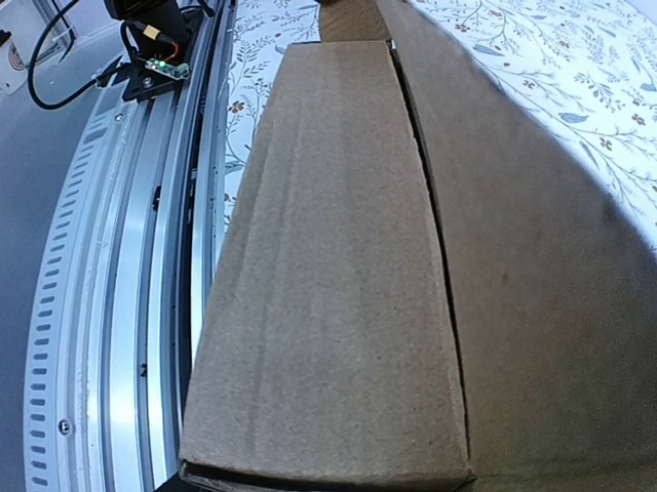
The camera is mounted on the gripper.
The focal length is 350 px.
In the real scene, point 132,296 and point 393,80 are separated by 19.3 centimeters, point to point.
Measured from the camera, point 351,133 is 10.5 centimeters away.
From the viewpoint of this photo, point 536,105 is 24.4 centimeters away.
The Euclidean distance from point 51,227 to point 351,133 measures 27.8 centimeters.
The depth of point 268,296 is 7.0 centimeters.
